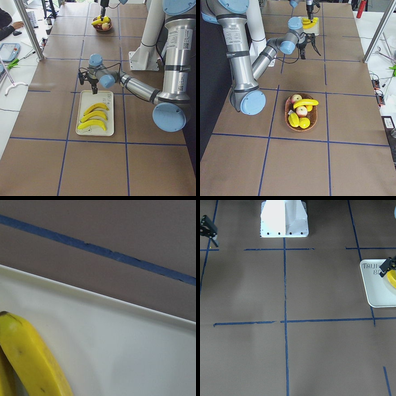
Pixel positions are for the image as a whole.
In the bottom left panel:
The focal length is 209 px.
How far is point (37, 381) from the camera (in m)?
0.179
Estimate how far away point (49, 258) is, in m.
0.230
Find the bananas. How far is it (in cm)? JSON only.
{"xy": [32, 366], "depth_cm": 17.9}
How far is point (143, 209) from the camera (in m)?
0.248
